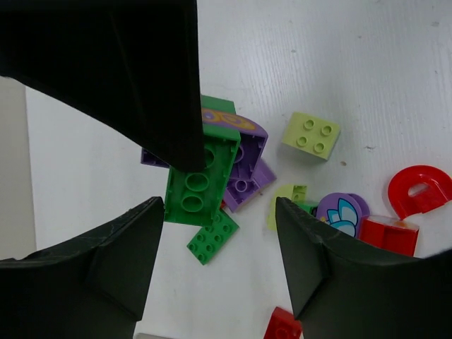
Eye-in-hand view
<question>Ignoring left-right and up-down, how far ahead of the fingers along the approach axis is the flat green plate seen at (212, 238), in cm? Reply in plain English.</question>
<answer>Along the gripper's pointing direction, the flat green plate seen at (212, 238) lies ahead of the fingertips by 6.0 cm.</answer>
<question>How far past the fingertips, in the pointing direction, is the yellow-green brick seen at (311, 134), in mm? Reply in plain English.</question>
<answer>Along the tool axis, the yellow-green brick seen at (311, 134) sits beyond the tool tip by 99 mm.</answer>
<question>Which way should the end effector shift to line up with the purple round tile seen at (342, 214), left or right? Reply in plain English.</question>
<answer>Relative to the gripper, the purple round tile seen at (342, 214) is on the right.</answer>
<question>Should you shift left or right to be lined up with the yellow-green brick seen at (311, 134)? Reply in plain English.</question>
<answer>Relative to the gripper, the yellow-green brick seen at (311, 134) is on the right.</answer>
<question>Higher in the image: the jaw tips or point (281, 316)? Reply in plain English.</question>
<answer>The jaw tips are higher in the image.</answer>
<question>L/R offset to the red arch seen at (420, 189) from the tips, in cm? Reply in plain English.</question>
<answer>The arm's lateral step to align the jaws with the red arch seen at (420, 189) is 17.1 cm right.</answer>
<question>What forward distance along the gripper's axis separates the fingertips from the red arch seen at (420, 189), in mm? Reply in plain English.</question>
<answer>The red arch seen at (420, 189) lies ahead of the gripper tips, along the gripper axis, by 55 mm.</answer>
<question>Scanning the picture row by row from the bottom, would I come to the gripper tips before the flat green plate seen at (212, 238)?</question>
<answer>No.</answer>
